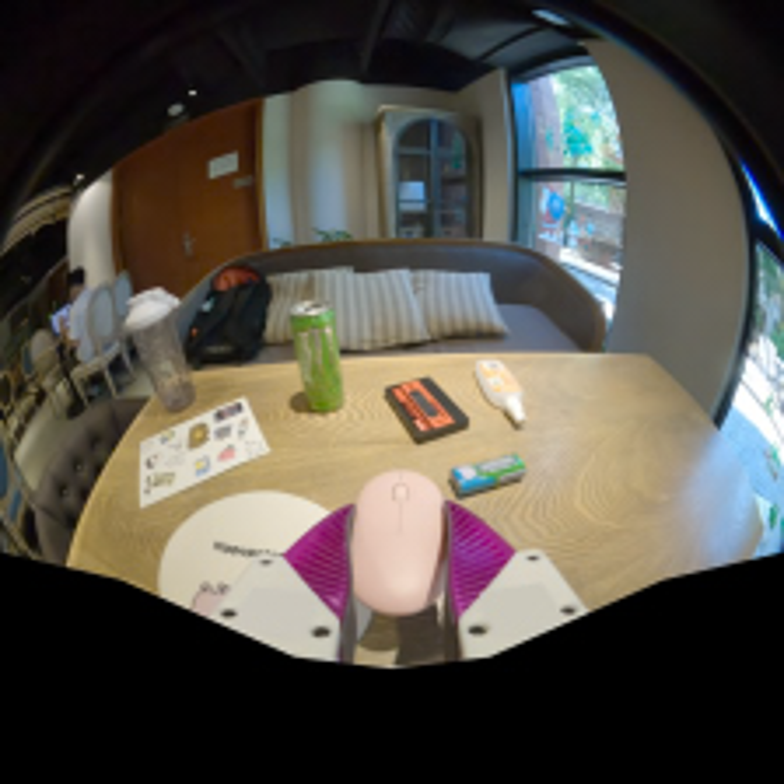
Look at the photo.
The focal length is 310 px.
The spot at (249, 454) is 0.0 cm above the table.
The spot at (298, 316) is 14.4 cm above the table.
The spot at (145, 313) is 18.6 cm above the table.
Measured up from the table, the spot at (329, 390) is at 3.7 cm.
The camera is 27.3 cm above the table.
